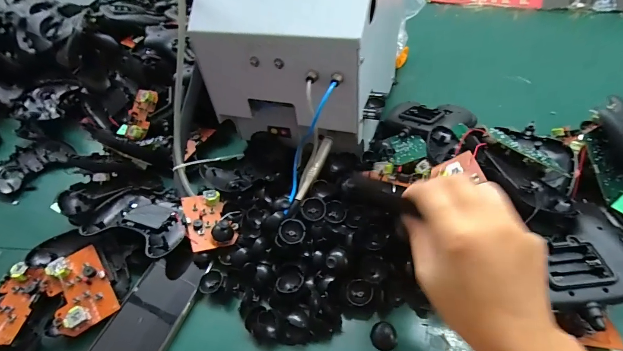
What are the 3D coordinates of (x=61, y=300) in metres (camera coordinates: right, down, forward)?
(-0.279, 0.140, 0.359)

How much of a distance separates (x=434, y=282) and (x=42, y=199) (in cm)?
60.6

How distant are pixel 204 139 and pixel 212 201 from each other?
172mm

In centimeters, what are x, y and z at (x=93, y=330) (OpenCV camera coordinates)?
(-23.6, 16.7, 34.7)

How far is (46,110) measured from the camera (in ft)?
2.06

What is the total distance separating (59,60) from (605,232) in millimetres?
1023

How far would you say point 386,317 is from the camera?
336 mm

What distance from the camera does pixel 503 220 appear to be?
0.669ft

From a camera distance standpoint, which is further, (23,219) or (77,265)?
(23,219)

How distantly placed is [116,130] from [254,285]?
44.4cm

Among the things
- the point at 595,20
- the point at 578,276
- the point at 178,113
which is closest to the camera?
the point at 578,276

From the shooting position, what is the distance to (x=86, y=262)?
0.38 m

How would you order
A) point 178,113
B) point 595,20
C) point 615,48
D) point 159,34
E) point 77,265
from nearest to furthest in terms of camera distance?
point 77,265
point 178,113
point 159,34
point 615,48
point 595,20

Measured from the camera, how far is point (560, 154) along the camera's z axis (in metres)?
0.39

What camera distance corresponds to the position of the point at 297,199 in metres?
0.39

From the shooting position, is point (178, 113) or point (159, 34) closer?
point (178, 113)

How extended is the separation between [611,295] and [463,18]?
78.1 cm

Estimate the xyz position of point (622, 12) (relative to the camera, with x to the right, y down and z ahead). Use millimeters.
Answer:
(748, -392, 771)

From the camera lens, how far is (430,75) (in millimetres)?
685

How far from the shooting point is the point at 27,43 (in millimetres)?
781

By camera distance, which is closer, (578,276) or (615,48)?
(578,276)

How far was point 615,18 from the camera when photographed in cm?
75.9

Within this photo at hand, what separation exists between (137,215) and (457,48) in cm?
74.2
